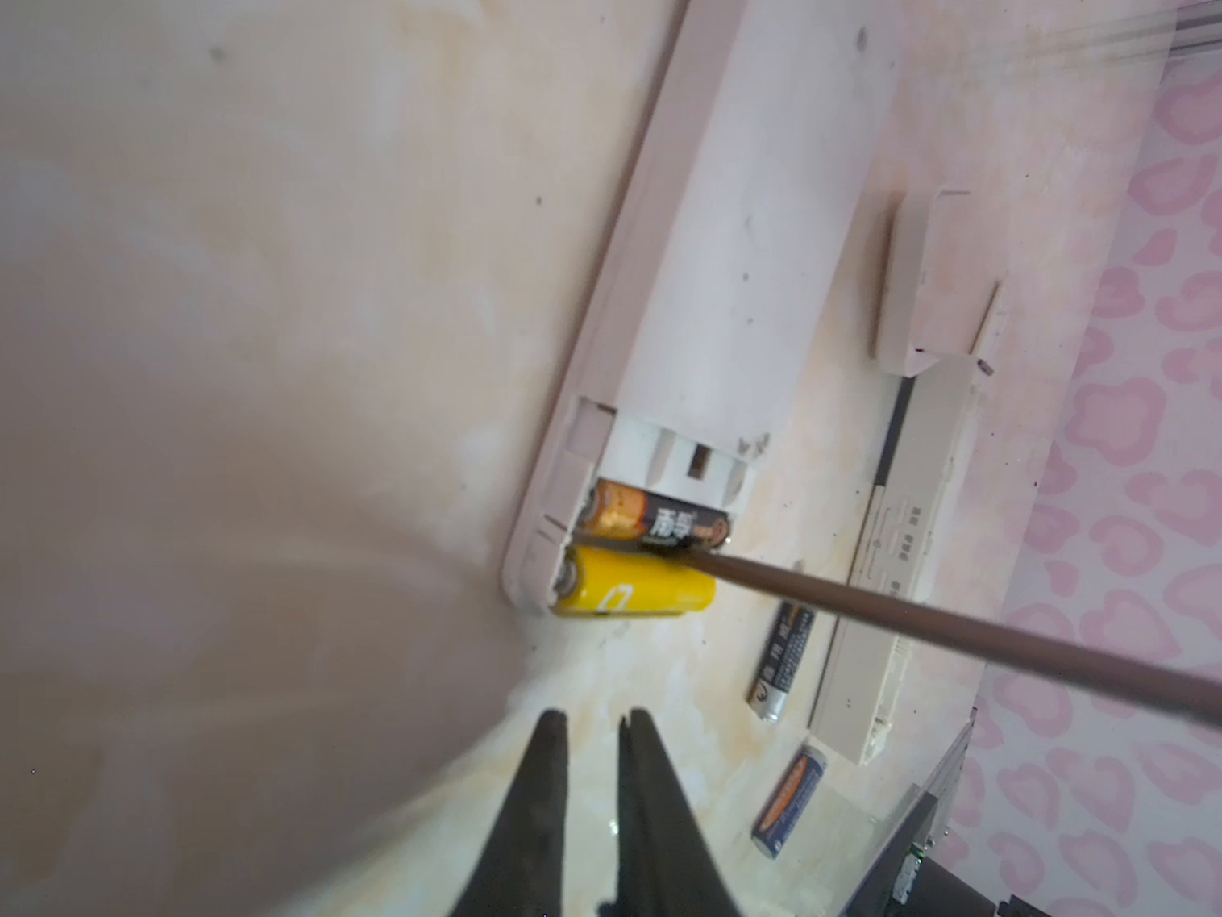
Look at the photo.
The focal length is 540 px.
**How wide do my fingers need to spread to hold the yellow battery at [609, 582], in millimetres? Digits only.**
10

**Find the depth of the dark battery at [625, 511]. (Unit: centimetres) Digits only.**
9.0

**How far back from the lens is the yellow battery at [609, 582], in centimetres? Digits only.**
9.2

